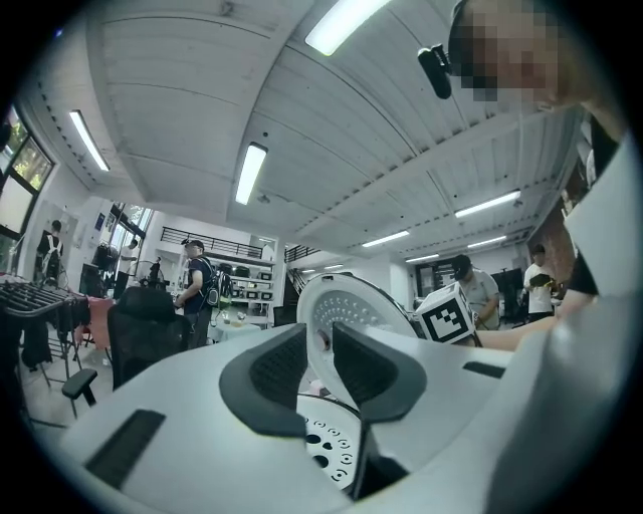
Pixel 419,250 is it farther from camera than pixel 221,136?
yes

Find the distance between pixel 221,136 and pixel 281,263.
2.91 m

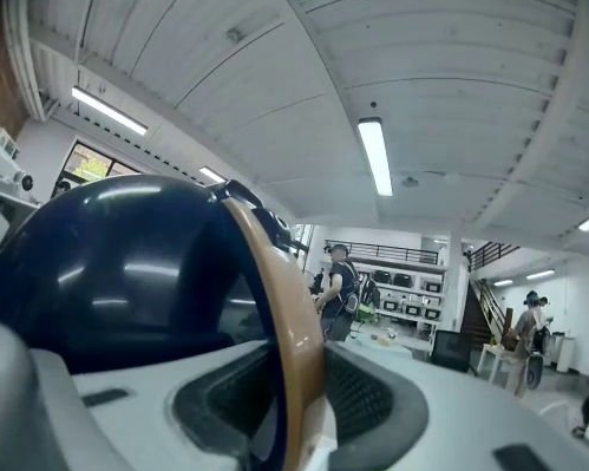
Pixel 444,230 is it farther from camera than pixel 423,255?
no

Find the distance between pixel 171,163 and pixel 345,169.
3.45 m

